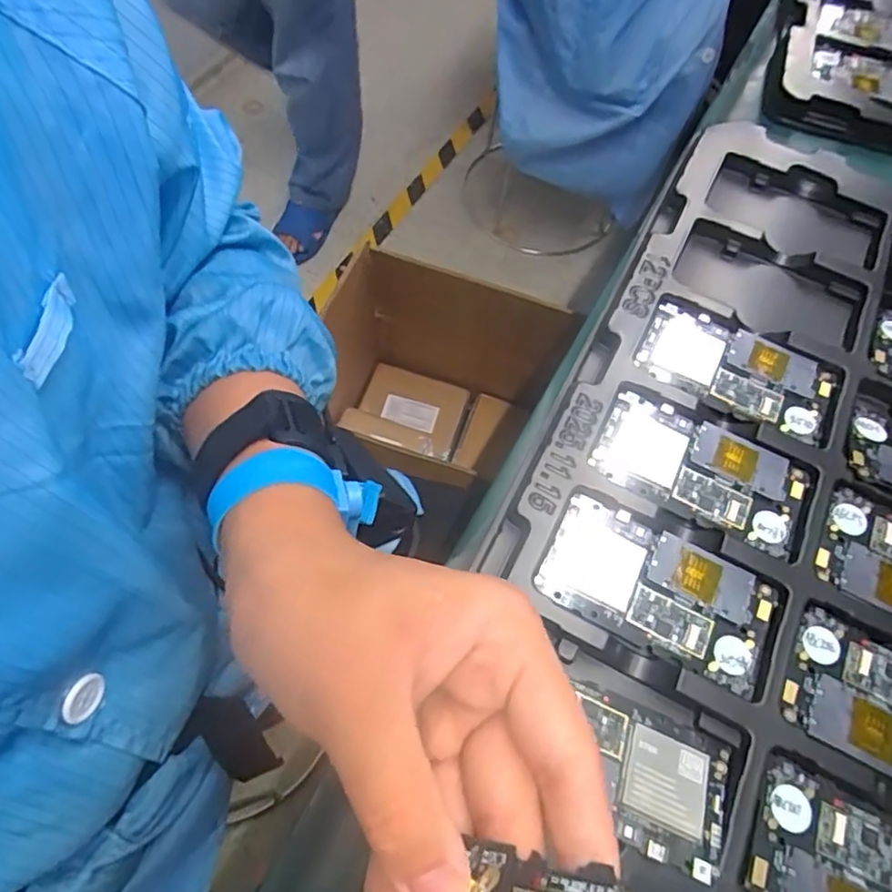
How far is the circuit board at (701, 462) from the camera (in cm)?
38.5
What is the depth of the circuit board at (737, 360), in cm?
42.1
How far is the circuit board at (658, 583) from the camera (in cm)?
34.9
